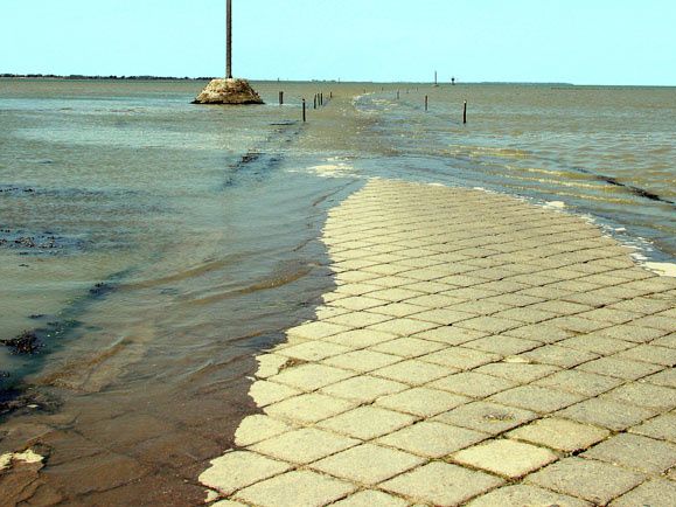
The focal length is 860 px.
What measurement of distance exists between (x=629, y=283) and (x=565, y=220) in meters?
3.68

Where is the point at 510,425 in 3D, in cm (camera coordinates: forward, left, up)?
(399, -81, -81)

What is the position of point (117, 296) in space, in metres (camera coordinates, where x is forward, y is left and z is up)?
(6.74, 1.69, -0.33)

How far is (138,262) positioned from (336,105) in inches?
2241

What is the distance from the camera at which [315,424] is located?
409 cm

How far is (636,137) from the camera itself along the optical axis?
30.4 metres

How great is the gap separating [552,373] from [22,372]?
2976 millimetres

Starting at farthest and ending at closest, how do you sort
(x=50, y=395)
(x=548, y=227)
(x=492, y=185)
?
(x=492, y=185) → (x=548, y=227) → (x=50, y=395)

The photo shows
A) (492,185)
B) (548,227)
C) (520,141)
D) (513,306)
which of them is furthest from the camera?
(520,141)

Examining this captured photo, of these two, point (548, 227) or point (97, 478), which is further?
point (548, 227)

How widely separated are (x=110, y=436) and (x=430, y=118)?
139ft

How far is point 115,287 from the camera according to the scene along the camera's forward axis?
7.01 m

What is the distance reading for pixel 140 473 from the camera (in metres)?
3.62

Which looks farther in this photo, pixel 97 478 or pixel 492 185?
pixel 492 185

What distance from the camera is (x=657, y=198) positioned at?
530 inches

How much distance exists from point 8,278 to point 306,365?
11.4ft

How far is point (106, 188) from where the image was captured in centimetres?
1381

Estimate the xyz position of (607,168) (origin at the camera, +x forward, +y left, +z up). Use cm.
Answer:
(1834, -585, 184)

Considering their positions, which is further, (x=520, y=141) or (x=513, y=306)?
(x=520, y=141)

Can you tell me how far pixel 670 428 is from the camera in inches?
155

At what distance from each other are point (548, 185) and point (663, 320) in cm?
939

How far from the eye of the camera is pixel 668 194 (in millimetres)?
13929

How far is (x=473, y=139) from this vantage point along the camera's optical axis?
91.8 feet
